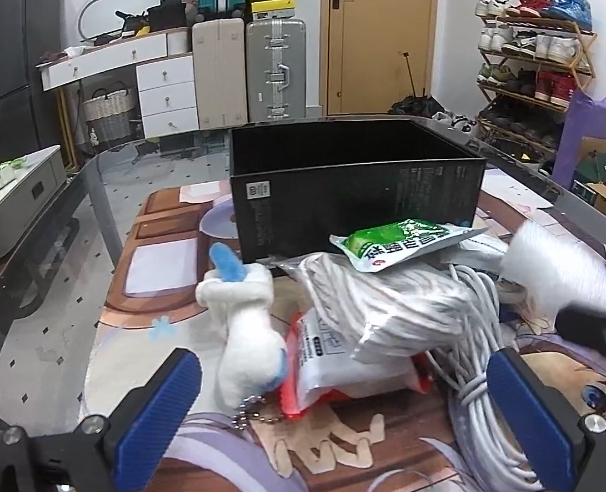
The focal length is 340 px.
Ranking the point at (421, 373) and the point at (156, 327) by distance from the camera, which comes out farther? Answer in JSON.
=> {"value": "point at (156, 327)"}
How far away does the red-edged packet sit from the point where this was shot? (in centimeters) Answer in JSON.
=> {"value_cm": 14}
Locate the white plush toy and estimate the distance from the camera (centimeters). Answer in JSON.
=> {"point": [248, 344], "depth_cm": 15}
Judging from the image, how far is the point at (582, 31) from the point at (507, 208)? (in centimeters) Answer in JSON.
=> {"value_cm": 156}
In the actual world, the point at (496, 362) is how far from the black open box at (353, 182)? (in centimeters) Answer in JSON.
=> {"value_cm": 14}
Checking: how far is the green packet from my camera right now? (in centimeters) Answer in JSON.
=> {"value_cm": 18}
